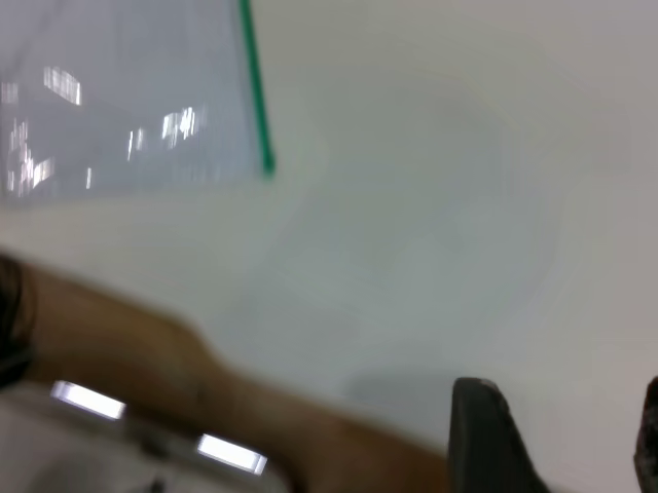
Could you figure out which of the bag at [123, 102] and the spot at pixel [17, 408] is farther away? spot at pixel [17, 408]
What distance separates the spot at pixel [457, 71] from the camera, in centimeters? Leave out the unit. 56.1
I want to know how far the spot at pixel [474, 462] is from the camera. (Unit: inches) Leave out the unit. 3.7
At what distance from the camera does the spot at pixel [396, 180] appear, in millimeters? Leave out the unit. 548
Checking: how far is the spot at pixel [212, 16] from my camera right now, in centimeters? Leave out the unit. 56.9
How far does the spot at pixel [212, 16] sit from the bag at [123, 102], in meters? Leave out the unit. 0.111
